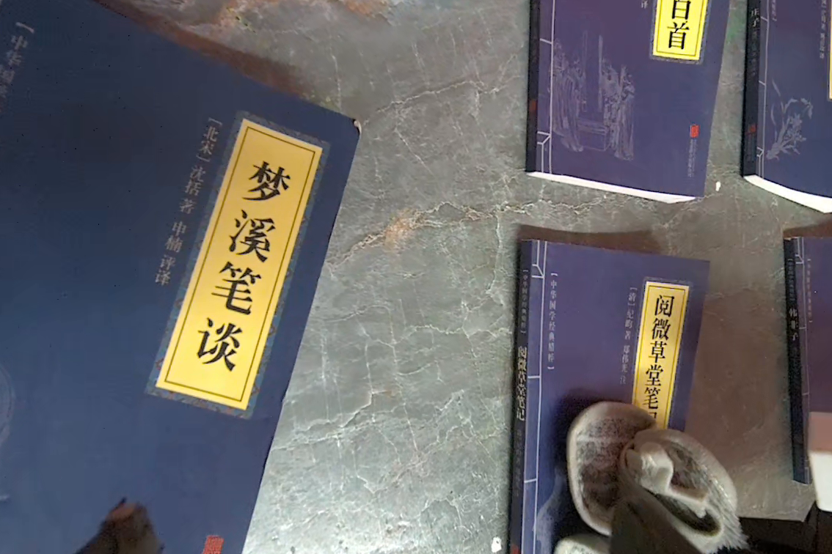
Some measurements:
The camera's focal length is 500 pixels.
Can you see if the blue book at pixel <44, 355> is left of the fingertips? yes
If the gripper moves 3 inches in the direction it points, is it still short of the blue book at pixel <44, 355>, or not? no
